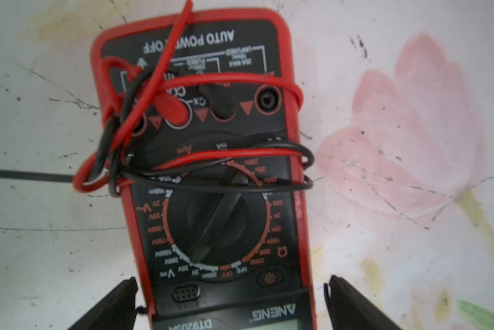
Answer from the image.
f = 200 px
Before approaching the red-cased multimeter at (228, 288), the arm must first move 0.1 in left and 0.0 in up.
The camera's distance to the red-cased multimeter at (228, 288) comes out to 3.8 in.
